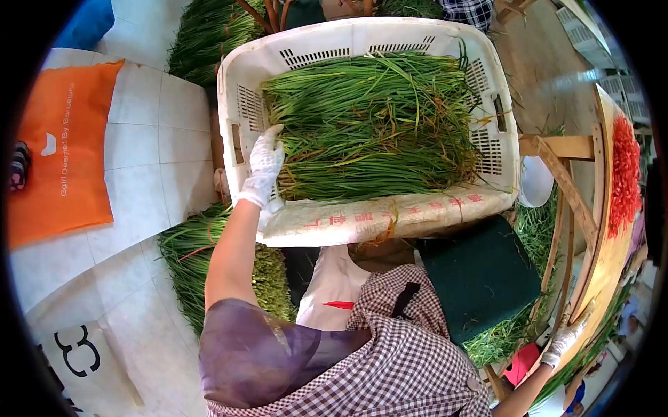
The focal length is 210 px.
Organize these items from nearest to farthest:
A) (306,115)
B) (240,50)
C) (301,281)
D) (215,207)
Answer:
(240,50), (306,115), (215,207), (301,281)

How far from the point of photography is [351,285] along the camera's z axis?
0.51 m

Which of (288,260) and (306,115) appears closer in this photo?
(306,115)

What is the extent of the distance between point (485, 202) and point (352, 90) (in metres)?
0.44

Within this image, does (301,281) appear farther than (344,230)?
Yes

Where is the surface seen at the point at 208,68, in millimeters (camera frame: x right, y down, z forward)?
(-543, -612, 624)

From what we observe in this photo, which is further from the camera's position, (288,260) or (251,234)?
(288,260)

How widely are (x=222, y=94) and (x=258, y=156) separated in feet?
0.60

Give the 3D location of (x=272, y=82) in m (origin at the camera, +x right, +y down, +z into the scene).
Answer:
(-0.189, -0.381, 0.521)

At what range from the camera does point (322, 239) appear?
42.5 centimetres

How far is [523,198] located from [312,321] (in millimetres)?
798

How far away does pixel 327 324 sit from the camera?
1.230ft

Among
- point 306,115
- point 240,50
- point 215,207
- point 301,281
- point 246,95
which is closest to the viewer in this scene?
point 240,50

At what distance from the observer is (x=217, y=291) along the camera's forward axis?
273 millimetres

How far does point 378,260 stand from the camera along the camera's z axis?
789 millimetres

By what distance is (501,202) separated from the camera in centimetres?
38.9

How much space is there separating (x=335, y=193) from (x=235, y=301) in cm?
44.2

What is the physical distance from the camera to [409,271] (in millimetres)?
491

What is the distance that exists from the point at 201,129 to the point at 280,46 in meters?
0.51

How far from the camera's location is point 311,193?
0.64 m

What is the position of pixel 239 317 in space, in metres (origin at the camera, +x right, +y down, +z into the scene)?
(-0.111, 0.120, 0.206)

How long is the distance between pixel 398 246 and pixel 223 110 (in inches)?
29.58

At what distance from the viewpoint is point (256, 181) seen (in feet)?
1.26
